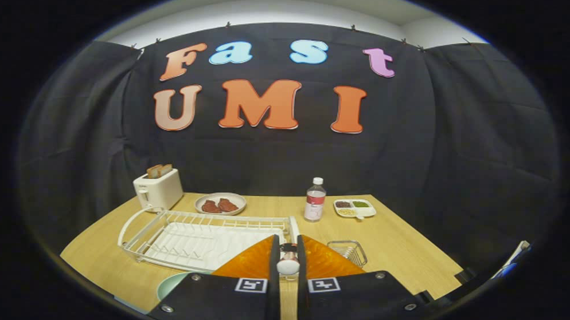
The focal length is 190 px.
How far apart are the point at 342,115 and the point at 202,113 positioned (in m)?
0.629

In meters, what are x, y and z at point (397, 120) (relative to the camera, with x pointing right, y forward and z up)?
(0.555, 0.793, 0.234)

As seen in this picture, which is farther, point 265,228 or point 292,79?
point 292,79

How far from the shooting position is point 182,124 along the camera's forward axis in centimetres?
80.2

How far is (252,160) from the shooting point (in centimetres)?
84.4

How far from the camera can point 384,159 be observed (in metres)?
0.839

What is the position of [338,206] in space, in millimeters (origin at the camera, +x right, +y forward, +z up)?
(213, 700, -211)

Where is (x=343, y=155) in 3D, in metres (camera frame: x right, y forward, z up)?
(0.268, 0.838, 0.027)

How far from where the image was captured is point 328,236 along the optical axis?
0.529m

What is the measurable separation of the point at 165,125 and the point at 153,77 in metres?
0.330

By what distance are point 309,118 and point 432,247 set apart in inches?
29.60

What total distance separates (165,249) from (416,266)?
2.331 feet

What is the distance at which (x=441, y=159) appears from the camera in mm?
714

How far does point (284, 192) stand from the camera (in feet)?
2.887

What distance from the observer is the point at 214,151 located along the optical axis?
0.835 m

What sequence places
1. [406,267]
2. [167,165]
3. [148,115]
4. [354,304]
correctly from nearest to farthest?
[354,304] < [406,267] < [167,165] < [148,115]

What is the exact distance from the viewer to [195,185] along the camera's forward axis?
883mm

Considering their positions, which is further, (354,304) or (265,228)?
(265,228)

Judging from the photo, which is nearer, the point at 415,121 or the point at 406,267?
the point at 406,267

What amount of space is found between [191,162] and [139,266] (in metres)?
0.638

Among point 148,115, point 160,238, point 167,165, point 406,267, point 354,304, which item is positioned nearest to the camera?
point 354,304

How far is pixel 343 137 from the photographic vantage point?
0.817m

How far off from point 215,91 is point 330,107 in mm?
516
